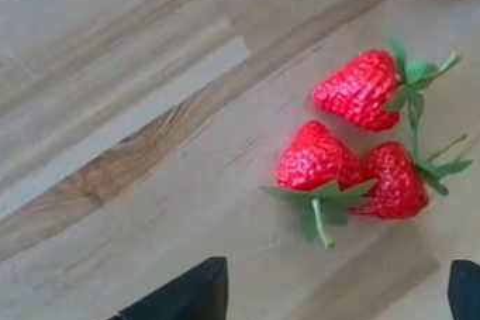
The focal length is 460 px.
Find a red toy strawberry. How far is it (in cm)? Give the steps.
Pixel: (377, 85)
Endpoints: (366, 51), (405, 105)
Apparent span = √((405 − 366)² + (105 − 51)²) = 67 px
Physical span ≈ 2.6 cm
Distance from the camera = focal length × physical span / apparent span = 460 × 2.6 / 67 = 17.9 cm
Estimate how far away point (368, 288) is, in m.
0.200
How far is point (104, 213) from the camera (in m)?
0.168
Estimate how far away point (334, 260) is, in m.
0.195
